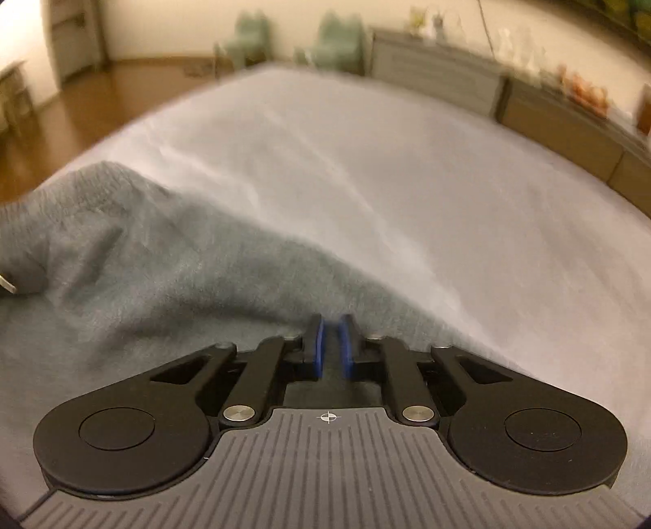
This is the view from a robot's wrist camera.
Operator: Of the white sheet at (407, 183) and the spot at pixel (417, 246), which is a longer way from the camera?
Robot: the white sheet at (407, 183)
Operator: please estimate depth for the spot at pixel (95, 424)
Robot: 4.5 cm
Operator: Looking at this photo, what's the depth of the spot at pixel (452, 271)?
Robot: 23.1 cm
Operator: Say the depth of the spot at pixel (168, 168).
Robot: 30.4 cm
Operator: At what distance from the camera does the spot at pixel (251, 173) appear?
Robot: 30.1 cm
